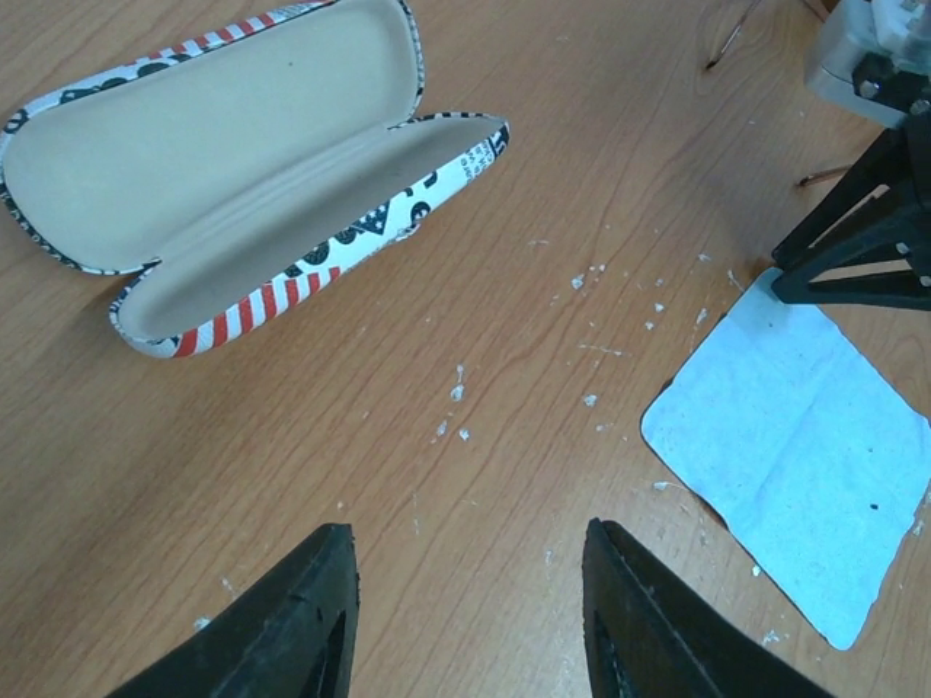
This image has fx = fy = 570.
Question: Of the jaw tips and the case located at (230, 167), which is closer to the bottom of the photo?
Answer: The jaw tips are closer to the bottom edge than the case located at (230, 167).

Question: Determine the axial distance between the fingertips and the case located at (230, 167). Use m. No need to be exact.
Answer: About 0.15 meters.

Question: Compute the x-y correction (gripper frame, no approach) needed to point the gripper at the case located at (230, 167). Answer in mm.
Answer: You'd move 88 millimeters to the left and 45 millimeters up.

